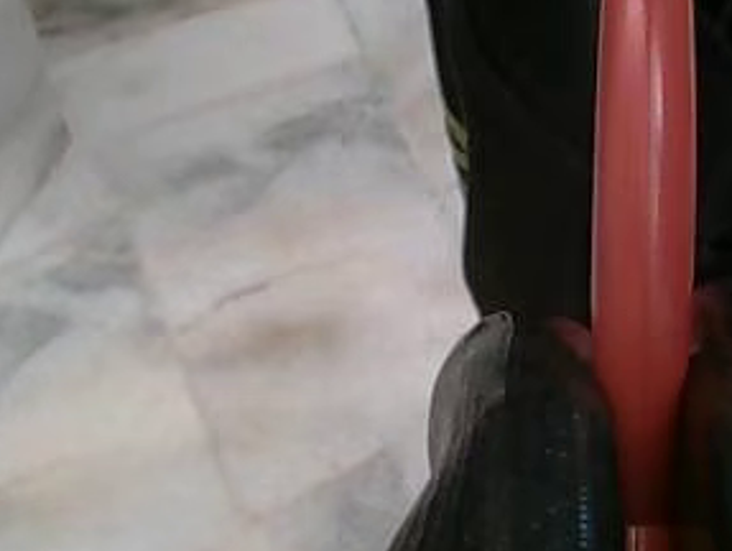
Judging from the image, how far is pixel column 386, row 80 from pixel column 49, row 105?
A: 34.1 cm B: 3.4 cm C: 15.8 cm D: 7.3 cm
A
Judging from the image, how far is pixel column 646, row 230 from pixel column 406, row 205?
A: 49.5 cm B: 28.5 cm C: 85.9 cm
C
Judging from the image, how far is pixel column 113, row 253 from pixel column 215, row 243?
A: 9.6 cm B: 20.2 cm
A
Could you estimate how far pixel column 215, row 243 is from the camera?
A: 97.5 cm B: 191.1 cm C: 733.6 cm D: 374.4 cm
A
What's the camera's distance to pixel column 386, row 80?
A: 212.9 cm B: 100.6 cm
B
What's the camera depth reading for pixel column 646, row 230?
A: 8.7 cm B: 5.9 cm
A
Tell me how far into the scene pixel column 406, row 205 sits, measured from the camera.
A: 94.3 cm B: 138.4 cm C: 298.1 cm D: 203.1 cm
A
